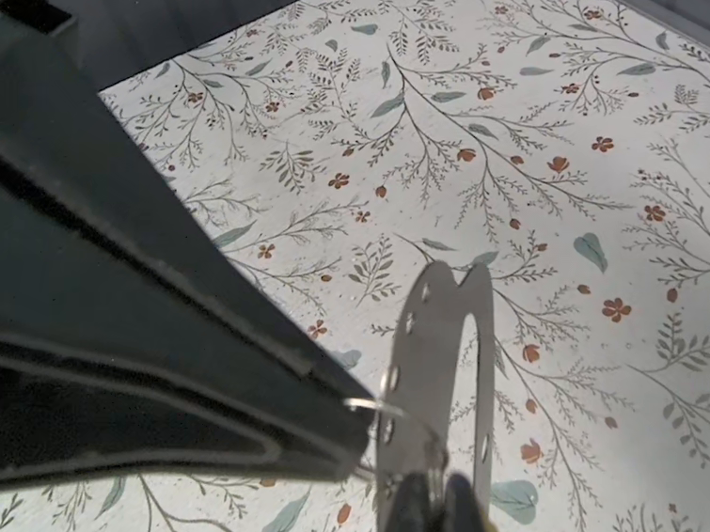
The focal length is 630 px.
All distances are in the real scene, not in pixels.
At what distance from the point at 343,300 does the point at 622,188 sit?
215mm

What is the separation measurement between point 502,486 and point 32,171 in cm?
31.3

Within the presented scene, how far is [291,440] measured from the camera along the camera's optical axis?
109mm

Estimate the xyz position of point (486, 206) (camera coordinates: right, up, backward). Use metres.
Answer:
(0.100, 0.043, -0.466)

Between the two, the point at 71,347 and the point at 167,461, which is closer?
the point at 71,347

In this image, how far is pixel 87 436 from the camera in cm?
11.6

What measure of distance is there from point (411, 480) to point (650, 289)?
0.347m

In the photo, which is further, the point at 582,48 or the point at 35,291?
the point at 582,48

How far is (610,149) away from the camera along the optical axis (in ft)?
1.526

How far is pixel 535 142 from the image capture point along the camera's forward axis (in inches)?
19.32

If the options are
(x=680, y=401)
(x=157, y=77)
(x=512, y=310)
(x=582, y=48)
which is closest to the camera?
(x=680, y=401)

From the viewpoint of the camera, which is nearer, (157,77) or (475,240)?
(475,240)

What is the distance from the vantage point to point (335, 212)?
500mm

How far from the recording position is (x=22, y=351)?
0.296 ft

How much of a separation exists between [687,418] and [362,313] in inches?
8.14

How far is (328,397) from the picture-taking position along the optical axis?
0.348 feet

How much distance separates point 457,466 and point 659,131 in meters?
0.285

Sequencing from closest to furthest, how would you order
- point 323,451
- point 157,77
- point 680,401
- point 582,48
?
point 323,451 < point 680,401 < point 582,48 < point 157,77

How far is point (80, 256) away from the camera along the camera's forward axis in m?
0.091

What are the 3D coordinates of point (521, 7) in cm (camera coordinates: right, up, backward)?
(17.2, 24.9, -60.6)

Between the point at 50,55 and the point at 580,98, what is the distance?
48.4 centimetres

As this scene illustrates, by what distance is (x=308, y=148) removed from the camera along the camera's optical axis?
21.81 inches

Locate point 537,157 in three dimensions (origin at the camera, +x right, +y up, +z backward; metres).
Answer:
(0.146, 0.081, -0.482)
